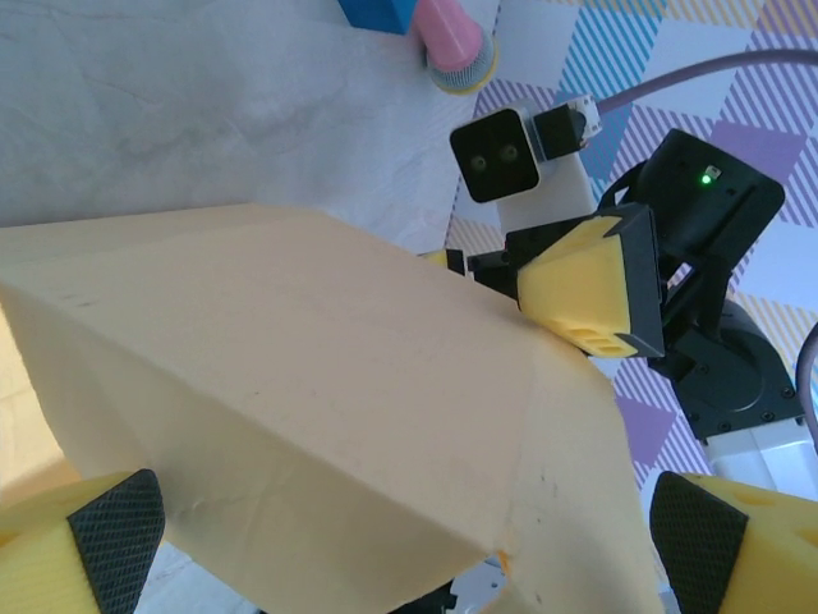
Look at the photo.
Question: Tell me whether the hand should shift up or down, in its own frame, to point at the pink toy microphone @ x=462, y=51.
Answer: In the gripper's frame, pointing straight at the pink toy microphone @ x=462, y=51 requires the gripper to move up.

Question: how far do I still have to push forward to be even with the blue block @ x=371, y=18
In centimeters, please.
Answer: The approach depth from the fingertips to the blue block @ x=371, y=18 is about 22.5 centimeters.

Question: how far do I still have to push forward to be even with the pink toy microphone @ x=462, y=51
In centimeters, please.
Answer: The approach depth from the fingertips to the pink toy microphone @ x=462, y=51 is about 31.5 centimeters.

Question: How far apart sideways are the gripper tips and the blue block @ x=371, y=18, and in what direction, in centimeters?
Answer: With respect to the gripper tips, the lateral displacement of the blue block @ x=371, y=18 is 1.6 centimeters to the left.

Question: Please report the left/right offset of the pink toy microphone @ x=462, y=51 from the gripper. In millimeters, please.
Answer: To be in line with the pink toy microphone @ x=462, y=51, the fingertips should slide 41 millimeters to the right.

